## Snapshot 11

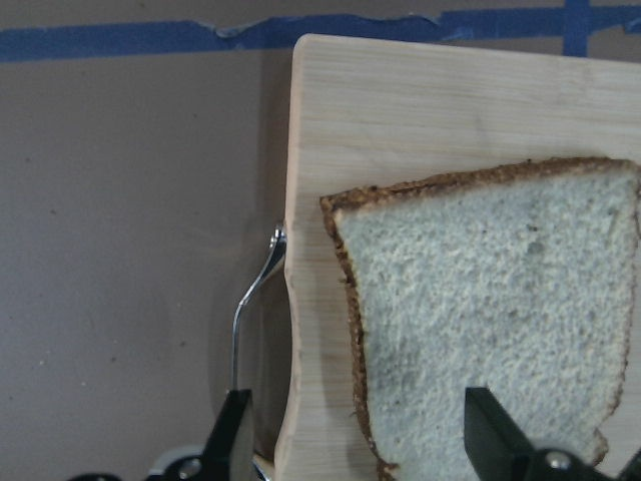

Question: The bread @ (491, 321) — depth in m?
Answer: 0.162 meters

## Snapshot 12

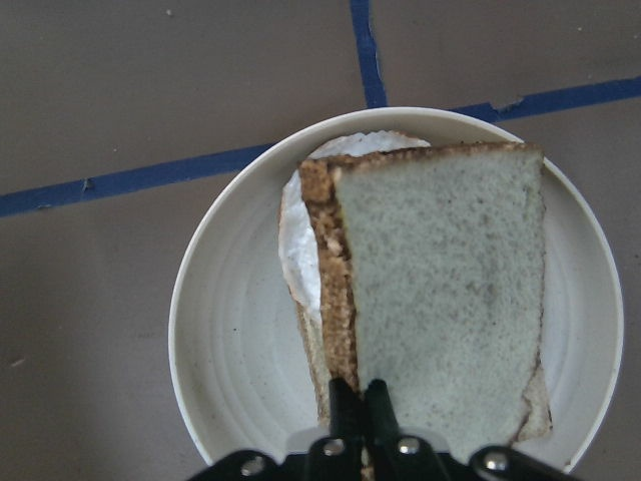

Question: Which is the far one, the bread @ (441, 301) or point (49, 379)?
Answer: Point (49, 379)

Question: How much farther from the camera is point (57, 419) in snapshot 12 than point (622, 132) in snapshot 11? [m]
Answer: 0.050 meters

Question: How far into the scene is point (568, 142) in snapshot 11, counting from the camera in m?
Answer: 0.169 meters

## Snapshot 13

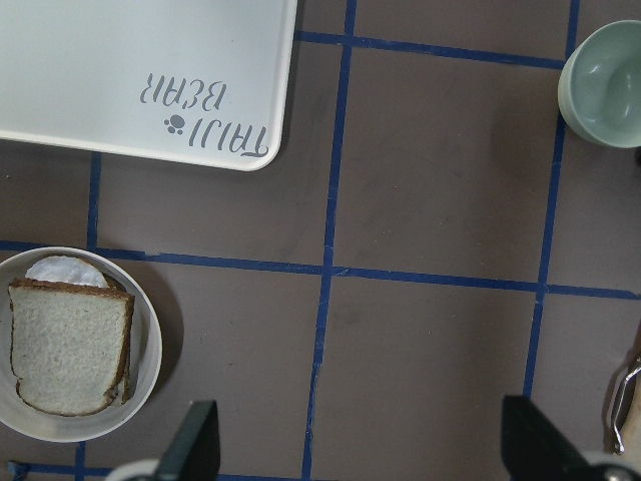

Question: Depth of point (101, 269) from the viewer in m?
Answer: 0.474 meters

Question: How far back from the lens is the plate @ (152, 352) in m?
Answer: 0.490 meters

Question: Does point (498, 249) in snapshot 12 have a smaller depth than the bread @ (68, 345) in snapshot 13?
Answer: Yes

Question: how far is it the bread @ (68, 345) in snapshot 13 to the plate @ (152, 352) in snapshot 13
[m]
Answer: 0.079 meters

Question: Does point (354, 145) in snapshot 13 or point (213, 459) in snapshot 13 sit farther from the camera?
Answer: Point (354, 145) in snapshot 13

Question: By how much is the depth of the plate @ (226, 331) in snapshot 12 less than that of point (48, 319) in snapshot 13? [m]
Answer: 0.234 meters

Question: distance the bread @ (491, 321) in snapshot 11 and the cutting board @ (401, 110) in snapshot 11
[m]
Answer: 0.079 meters

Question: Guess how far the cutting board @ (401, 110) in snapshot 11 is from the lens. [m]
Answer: 0.157 meters

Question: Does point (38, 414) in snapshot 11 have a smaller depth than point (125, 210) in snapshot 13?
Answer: Yes

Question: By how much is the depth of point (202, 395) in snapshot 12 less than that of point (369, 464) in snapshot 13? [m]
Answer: 0.317 meters

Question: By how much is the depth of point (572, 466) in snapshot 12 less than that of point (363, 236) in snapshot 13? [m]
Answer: 0.291 meters

